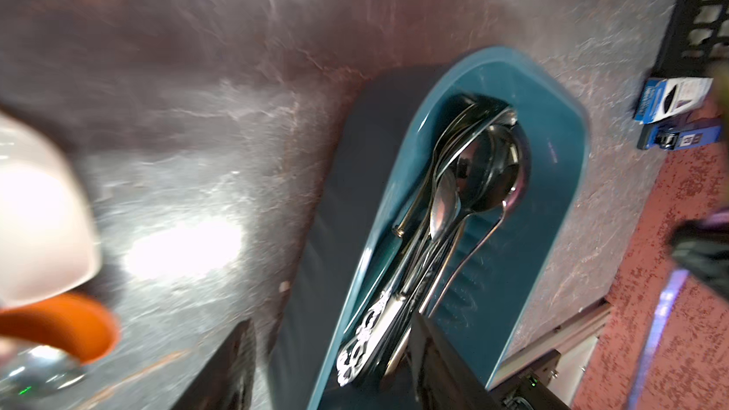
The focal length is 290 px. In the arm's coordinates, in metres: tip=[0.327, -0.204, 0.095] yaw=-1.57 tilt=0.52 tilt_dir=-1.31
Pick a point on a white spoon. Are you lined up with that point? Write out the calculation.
White spoon: at (5, 205)
Going straight down, the gripper lands at: (263, 220)
Error right in the image: about -0.091 m
Error up in the image: about 0.035 m
Image right, in the arm's axes = (cos(yaw), sin(yaw)) = (cos(-1.57), sin(-1.57)) = (0.001, -1.000)
Image up, in the arm's axes = (-sin(yaw), cos(yaw)) = (1.000, 0.001)
Move = error right * image right + error up * image up = -0.091 * (0.001, -1.000) + 0.035 * (1.000, 0.001) = (0.035, 0.091) m
Goal = tip + move = (0.327, -0.204) + (0.035, 0.091) = (0.362, -0.113) m
Length of the move = sqrt(0.035^2 + 0.091^2) = 0.097 m
Lined up (within 0.02 m)? 0.097 >= 0.02, so no
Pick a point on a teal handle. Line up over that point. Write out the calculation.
Teal handle: at (388, 248)
Going straight down, the gripper lands at: (263, 220)
Error right in the image: about 0.079 m
Error up in the image: about -0.035 m
Image right, in the arm's axes = (cos(yaw), sin(yaw)) = (cos(-1.57), sin(-1.57)) = (0.001, -1.000)
Image up, in the arm's axes = (-sin(yaw), cos(yaw)) = (1.000, 0.001)
Move = error right * image right + error up * image up = 0.079 * (0.001, -1.000) + (-0.035) * (1.000, 0.001) = (-0.035, -0.079) m
Goal = tip + move = (0.327, -0.204) + (-0.035, -0.079) = (0.292, -0.283) m
Length of the move = sqrt((-0.035)^2 + (-0.079)^2) = 0.086 m
Lined up to begin with (within 0.02 m)? 0.086 >= 0.02, so no
